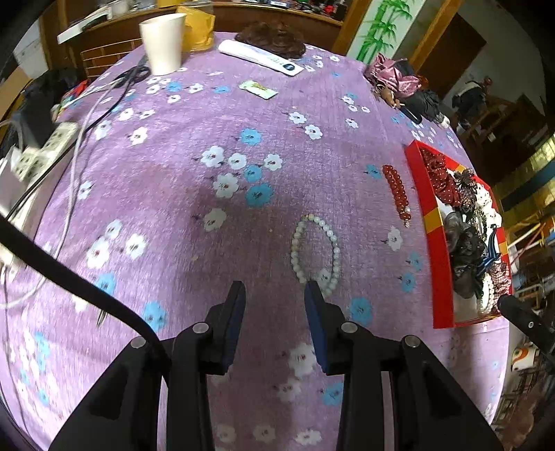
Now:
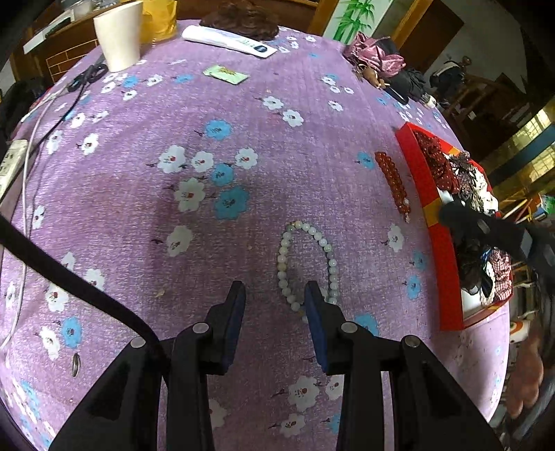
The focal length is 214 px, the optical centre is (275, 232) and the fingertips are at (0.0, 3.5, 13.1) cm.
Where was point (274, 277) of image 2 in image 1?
[288, 255]
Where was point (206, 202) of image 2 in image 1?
[239, 192]
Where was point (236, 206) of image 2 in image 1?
[262, 198]
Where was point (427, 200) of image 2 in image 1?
[427, 210]
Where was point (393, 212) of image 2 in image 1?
[394, 216]
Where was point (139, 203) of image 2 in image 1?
[184, 187]
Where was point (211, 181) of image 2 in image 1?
[243, 177]
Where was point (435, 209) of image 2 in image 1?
[434, 217]
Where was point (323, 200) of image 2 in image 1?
[333, 201]
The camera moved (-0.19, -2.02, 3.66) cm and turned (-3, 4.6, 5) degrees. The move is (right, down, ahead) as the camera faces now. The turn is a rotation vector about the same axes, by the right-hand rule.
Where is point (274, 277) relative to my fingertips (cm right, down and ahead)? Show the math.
Same point in image 1: (288, 255)
Lens distortion: small
Without the rotation = (288, 255) rotated by (3, -4.6, -5) degrees = (272, 243)
Shift in y = 243 - 277 = -34 px
Pixels from centre = 243 - 232 = 11 px
Depth = (focal length * move down - pixels from centre * move ahead) / shift = (214 * (-2.02) - 11 * 3.66) / (-34) = (-432.28 - 40.26) / (-34) = -472.54 / (-34) = 13.9 cm
Right of the camera = (x - centre x) * depth / focal length = (274 - 275) * 13.9 / 214 = -0.1 cm
Down from the camera = (y - centre y) * depth / focal length = (277 - 232) * 13.9 / 214 = 2.9 cm
Offset = (right, down, depth) - fingertips = (-0.1, 2.9, 13.9) - (0.0, 3.5, 13.1) = (-0.1, -0.6, 0.8) cm
Would closing now pinch that exact spot? maybe
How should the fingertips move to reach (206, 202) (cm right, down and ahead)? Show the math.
Same point in image 1: (239, 192)
Lens distortion: small
Without the rotation = (239, 192) rotated by (3, -4.6, -5) degrees = (217, 184)
Shift in y = 184 - 202 = -18 px
Pixels from centre = 184 - 232 = -48 px
Depth = (focal length * move down - pixels from centre * move ahead) / shift = (214 * (-2.02) - (-48) * 3.66) / (-18) = (-432.28 - (-175.68)) / (-18) = -256.6 / (-18) = 14.3 cm
Right of the camera: about -4.8 cm
Down from the camera: about -2.1 cm
Offset = (right, down, depth) - fingertips = (-4.8, -2.1, 14.3) - (0.0, 3.5, 13.1) = (-4.8, -5.6, 1.2) cm
Would closing now pinch that exact spot? no
